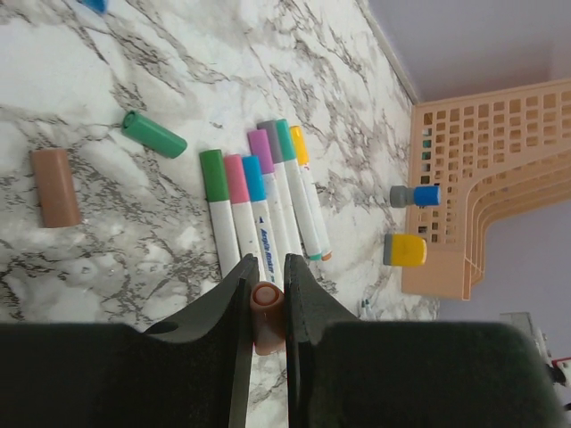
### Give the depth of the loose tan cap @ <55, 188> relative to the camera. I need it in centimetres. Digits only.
13.4

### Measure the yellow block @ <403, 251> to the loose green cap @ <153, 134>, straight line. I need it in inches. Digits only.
14.8

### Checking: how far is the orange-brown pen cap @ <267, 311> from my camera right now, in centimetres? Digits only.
12.0

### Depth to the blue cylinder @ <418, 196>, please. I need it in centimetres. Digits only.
47.8

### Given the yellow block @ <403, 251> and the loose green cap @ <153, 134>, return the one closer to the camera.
loose green cap

